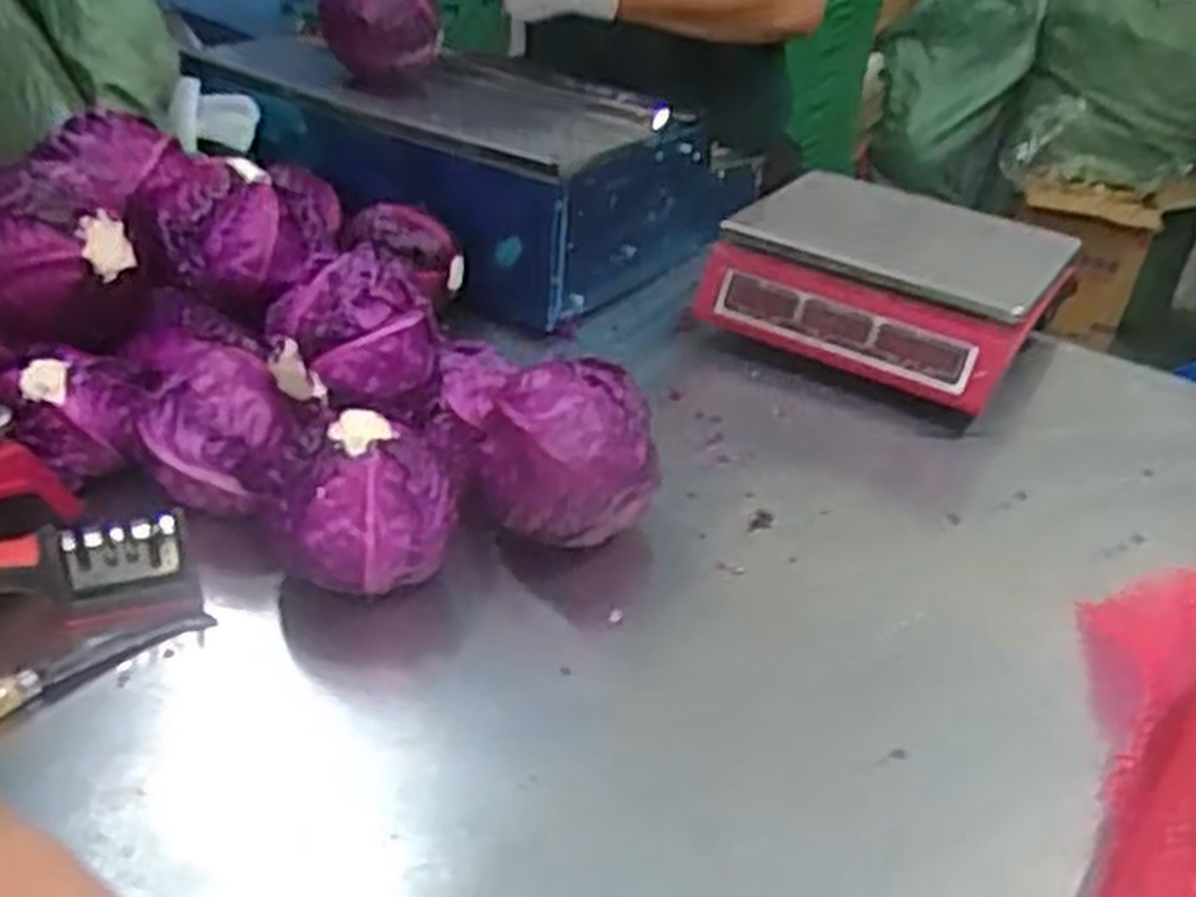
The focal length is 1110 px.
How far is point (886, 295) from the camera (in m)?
1.04
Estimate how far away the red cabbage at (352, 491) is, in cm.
71.3
